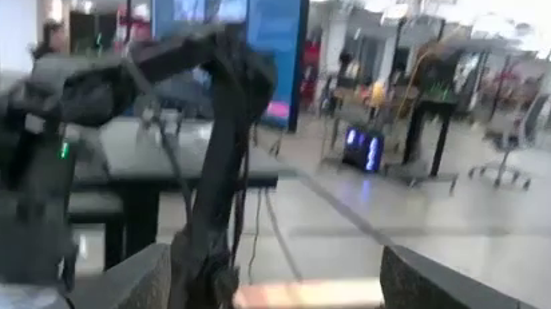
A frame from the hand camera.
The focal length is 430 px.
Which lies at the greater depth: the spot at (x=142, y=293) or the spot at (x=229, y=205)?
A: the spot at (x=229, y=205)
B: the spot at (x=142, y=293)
A
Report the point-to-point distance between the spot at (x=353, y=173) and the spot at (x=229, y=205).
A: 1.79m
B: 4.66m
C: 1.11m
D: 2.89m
B
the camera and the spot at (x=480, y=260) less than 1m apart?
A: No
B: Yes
A
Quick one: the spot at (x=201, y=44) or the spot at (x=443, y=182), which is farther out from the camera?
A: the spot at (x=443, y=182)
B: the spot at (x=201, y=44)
A
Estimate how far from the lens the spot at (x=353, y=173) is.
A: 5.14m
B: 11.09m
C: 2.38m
A
